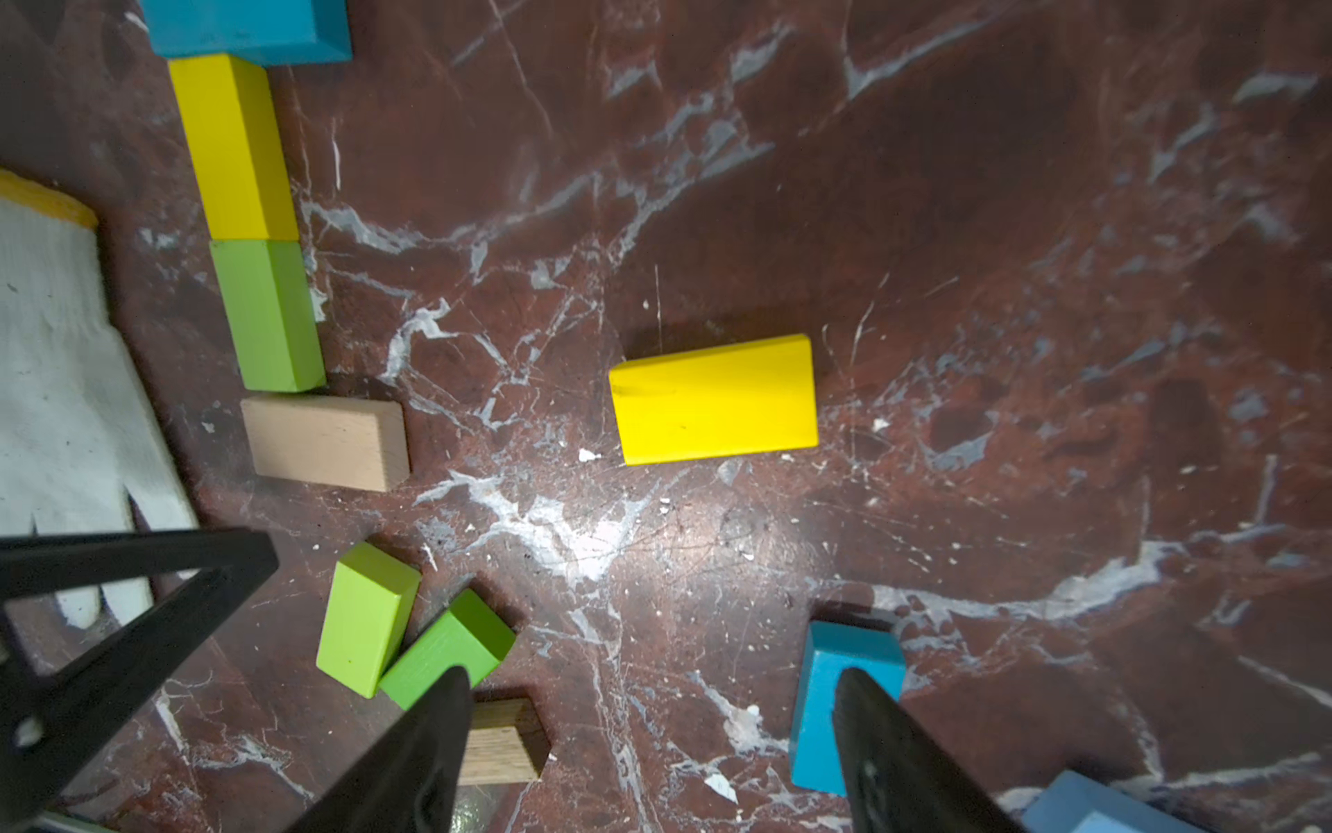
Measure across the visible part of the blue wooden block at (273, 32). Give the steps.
True span ≈ 6.2 cm
Edge pixels: (149, 32), (348, 32)
Span in the image = 348 − 149 = 199 px
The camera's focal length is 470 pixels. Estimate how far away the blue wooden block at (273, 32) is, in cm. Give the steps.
Distance from the camera = focal length × true span ÷ span in the image = 470 × 6.2 ÷ 199 = 14.6 cm
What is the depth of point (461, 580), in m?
0.199
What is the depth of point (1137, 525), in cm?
14.2
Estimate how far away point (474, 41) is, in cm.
14.0
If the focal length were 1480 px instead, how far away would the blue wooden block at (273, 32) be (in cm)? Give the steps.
Distance from the camera = focal length × true span ÷ span in the image = 1480 × 6.2 ÷ 199 = 46.1 cm
